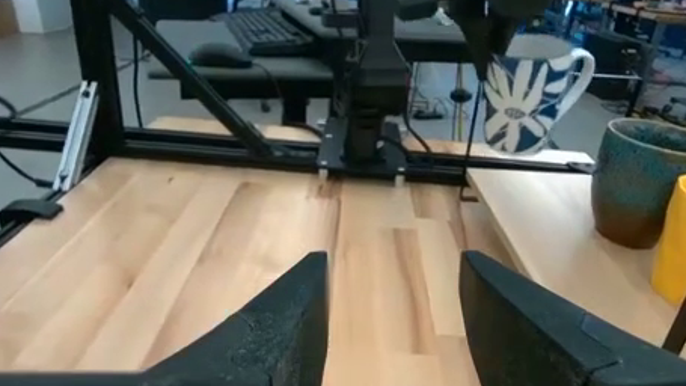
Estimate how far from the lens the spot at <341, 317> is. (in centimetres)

Roughly 44.0 centimetres

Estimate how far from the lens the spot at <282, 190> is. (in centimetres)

Roughly 65.1 centimetres

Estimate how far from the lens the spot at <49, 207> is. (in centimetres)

Roughly 55.8 centimetres

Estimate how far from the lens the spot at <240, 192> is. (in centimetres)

Roughly 63.8 centimetres

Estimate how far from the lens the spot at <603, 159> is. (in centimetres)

Roughly 49.3 centimetres

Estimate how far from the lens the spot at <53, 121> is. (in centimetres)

Roughly 73.7 centimetres

